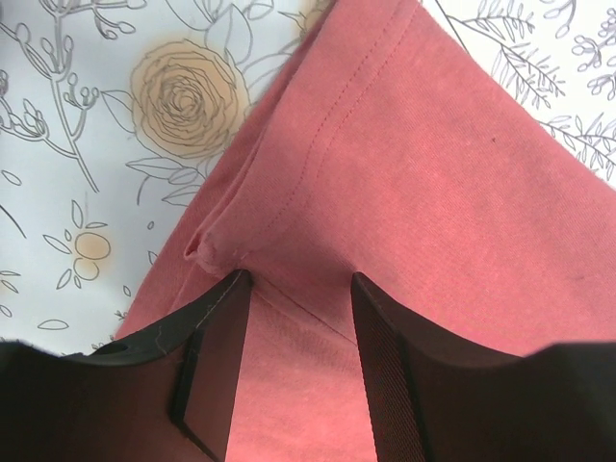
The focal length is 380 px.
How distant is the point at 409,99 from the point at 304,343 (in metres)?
0.10

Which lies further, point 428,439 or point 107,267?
point 107,267

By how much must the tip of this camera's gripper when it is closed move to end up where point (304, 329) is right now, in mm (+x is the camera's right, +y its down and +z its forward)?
(3, 21, 6)

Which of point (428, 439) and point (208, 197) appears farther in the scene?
point (208, 197)

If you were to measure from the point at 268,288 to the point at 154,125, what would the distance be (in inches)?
2.84

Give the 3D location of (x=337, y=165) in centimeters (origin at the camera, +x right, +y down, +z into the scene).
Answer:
(1.3, -2.5, 13.5)

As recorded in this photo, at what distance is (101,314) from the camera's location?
15.1cm

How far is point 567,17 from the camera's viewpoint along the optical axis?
133mm

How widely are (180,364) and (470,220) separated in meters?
0.12

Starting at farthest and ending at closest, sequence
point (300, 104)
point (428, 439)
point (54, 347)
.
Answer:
1. point (54, 347)
2. point (300, 104)
3. point (428, 439)

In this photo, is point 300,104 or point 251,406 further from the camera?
point 251,406

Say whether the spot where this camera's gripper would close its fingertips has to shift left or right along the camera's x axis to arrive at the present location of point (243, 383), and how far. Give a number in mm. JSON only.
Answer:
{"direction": "left", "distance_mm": 23}

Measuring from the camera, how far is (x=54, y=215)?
13.7cm

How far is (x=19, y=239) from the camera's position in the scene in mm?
138

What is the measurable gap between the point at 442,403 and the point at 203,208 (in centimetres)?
10.6

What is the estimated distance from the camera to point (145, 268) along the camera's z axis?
14.6 centimetres

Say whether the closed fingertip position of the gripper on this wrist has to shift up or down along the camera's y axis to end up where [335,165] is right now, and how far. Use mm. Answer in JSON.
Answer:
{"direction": "up", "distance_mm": 43}

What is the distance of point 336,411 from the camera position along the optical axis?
17.3 centimetres

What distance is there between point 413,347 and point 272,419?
4.73 inches

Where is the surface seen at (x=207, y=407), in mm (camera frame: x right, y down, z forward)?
(-22, 40, 87)

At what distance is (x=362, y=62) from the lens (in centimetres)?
12.6

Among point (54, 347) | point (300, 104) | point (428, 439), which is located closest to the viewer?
point (428, 439)

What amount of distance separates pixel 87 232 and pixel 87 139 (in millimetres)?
34

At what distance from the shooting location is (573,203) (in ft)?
0.49

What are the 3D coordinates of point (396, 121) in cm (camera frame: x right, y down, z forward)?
(3.4, -4.0, 13.3)

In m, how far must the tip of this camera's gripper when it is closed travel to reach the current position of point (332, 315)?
0.02

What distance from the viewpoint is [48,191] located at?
13.4cm
